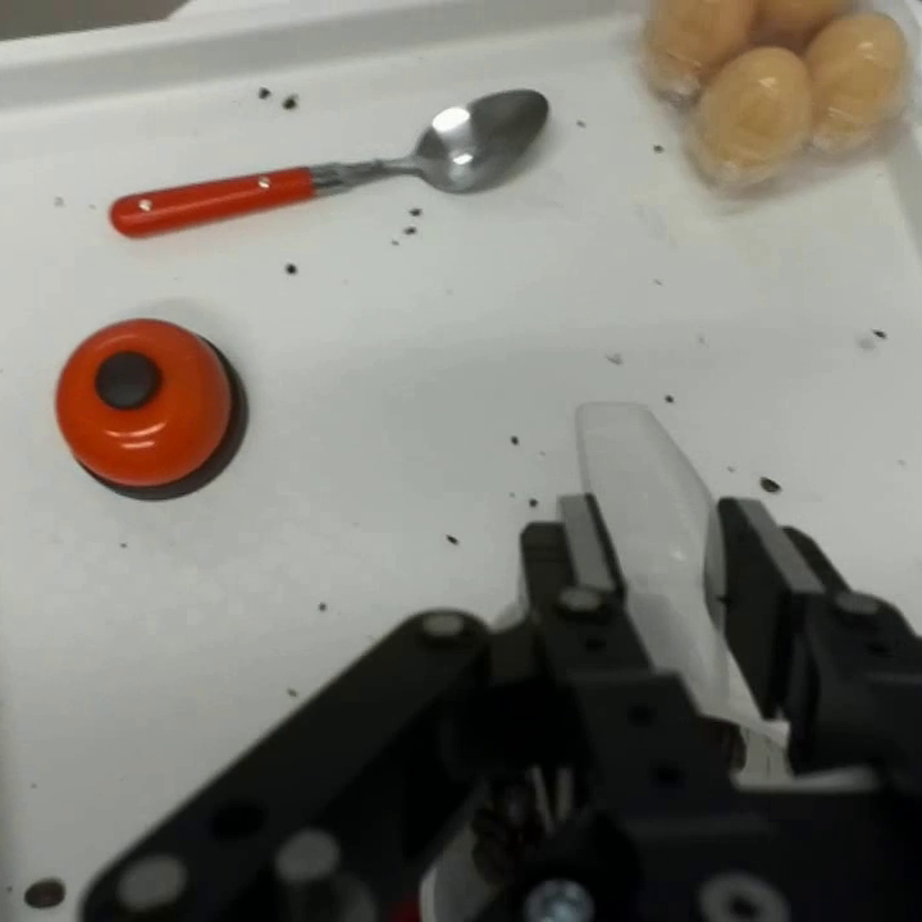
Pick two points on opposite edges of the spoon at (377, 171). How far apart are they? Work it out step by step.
True span ≈ 16.9 cm
Opposite edges: (159, 232), (543, 126)
Span in the image = sqrt((543 - 159)^2 + (232 - 126)^2) = 398 px
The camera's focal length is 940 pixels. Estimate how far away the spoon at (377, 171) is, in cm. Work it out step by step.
Depth = focal length * true span / span in the image = 940 * 16.9 / 398 = 39.9 cm
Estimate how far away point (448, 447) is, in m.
0.380
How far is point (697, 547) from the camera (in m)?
0.166
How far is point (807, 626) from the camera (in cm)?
12.8
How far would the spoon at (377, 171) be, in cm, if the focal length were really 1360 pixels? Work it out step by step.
Depth = focal length * true span / span in the image = 1360 * 16.9 / 398 = 57.7 cm
